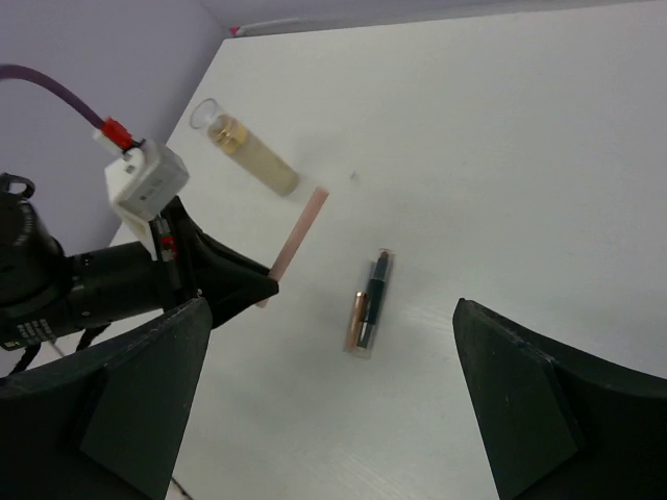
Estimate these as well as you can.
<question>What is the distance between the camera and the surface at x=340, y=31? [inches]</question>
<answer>26 in.</answer>
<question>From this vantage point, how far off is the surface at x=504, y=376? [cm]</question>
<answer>10 cm.</answer>
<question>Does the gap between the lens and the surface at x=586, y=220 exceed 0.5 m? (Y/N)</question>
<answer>N.</answer>
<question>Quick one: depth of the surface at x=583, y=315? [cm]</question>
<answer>35 cm.</answer>
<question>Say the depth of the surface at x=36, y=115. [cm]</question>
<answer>69 cm.</answer>
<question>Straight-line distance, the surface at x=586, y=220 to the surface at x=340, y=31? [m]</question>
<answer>0.49 m.</answer>
